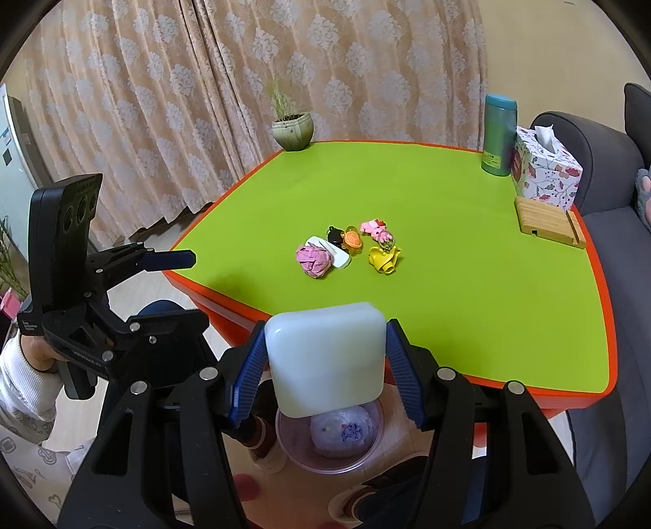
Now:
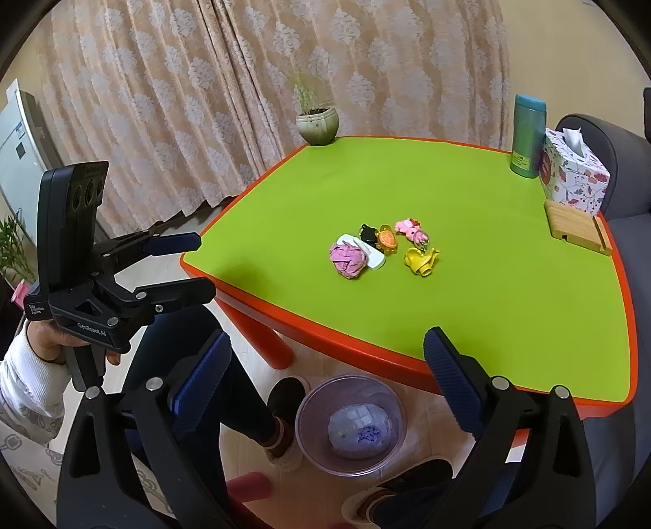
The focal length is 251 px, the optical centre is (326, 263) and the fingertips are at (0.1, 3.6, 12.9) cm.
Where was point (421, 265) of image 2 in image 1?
[384, 263]
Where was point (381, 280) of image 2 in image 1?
[346, 279]
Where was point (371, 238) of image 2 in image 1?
[337, 239]
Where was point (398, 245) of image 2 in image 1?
[363, 245]
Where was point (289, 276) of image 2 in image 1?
[259, 277]
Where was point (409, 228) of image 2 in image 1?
[374, 228]
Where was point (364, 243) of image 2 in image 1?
[330, 244]
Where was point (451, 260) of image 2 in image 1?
[415, 258]
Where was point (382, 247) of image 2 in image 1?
[347, 247]
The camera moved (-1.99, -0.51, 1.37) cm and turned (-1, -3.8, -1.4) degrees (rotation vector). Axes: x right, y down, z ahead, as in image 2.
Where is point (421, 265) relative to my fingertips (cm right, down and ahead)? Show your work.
Same point in image 1: (384, 263)
Lens distortion: too large to triangulate
Depth: about 25.2 cm
Right of the camera: about 10.1 cm
Down from the camera: about 0.2 cm
Offset = (right, down, depth) - fingertips = (10.1, 0.2, 25.2) - (0.1, 3.6, 12.9) = (10.0, -3.4, 12.3) cm
Between the fingers? no
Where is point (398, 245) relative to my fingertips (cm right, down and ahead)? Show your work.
Same point in image 1: (363, 245)
Lens distortion: too large to triangulate
Depth: about 30.3 cm
Right of the camera: about 9.0 cm
Down from the camera: about -2.3 cm
Offset = (right, down, depth) - fingertips = (9.0, -2.3, 30.3) - (0.1, 3.6, 12.9) = (8.9, -5.9, 17.4) cm
Between the fingers? no
